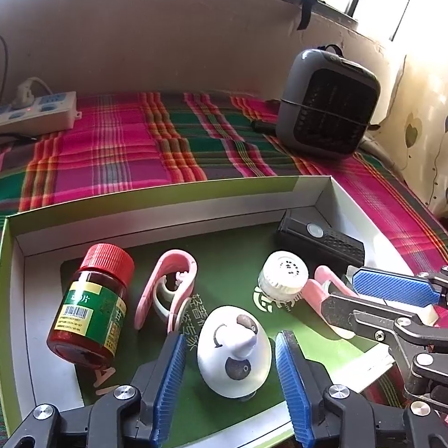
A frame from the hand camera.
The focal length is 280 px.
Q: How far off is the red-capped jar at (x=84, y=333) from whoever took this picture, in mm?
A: Its depth is about 98 millimeters.
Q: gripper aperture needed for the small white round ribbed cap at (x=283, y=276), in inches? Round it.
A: roughly 1 inch
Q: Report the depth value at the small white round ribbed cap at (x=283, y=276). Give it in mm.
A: About 157 millimeters.
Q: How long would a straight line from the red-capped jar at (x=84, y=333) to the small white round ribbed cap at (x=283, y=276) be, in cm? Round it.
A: They're about 11 centimeters apart.
